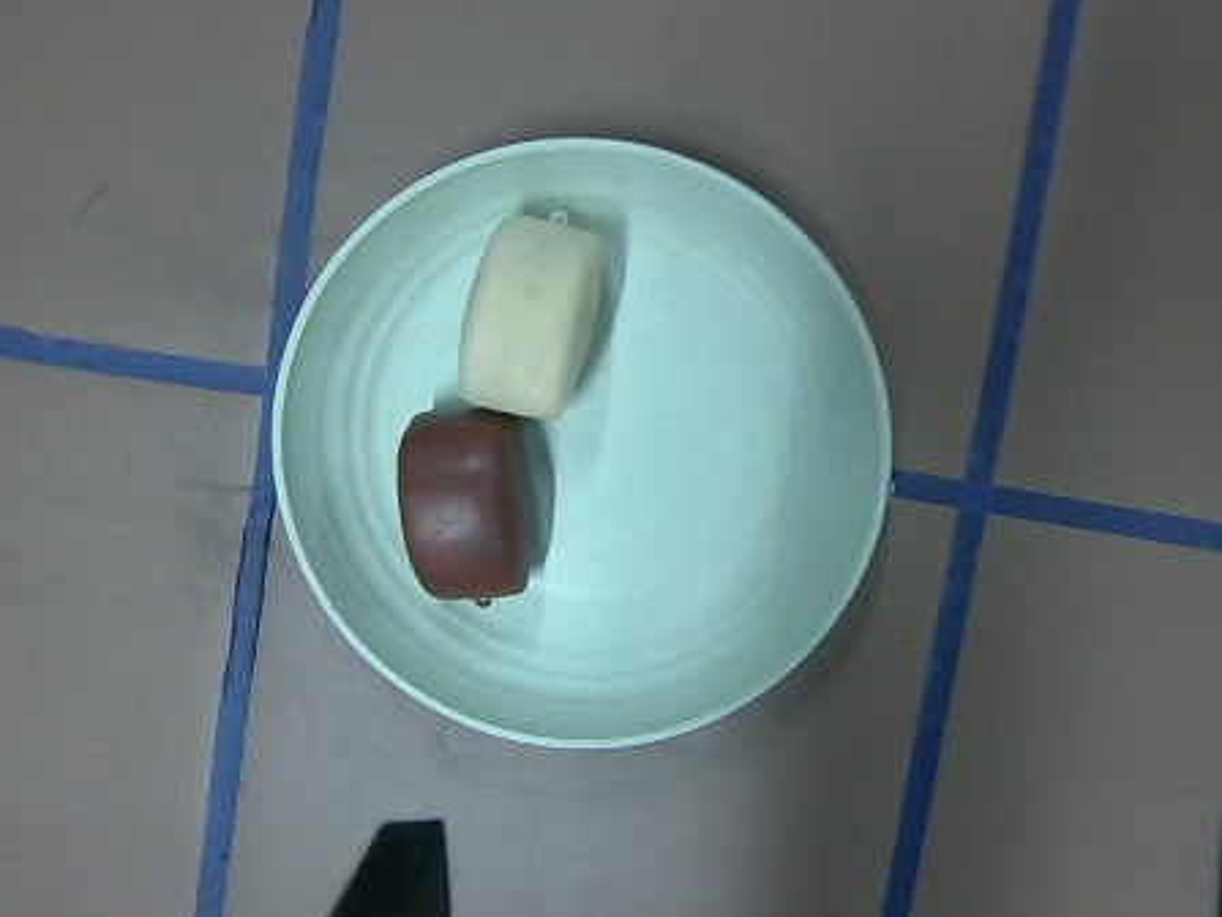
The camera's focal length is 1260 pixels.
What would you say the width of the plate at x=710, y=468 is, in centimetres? approx. 19.4 cm
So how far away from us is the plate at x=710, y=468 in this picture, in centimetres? approx. 41.6 cm
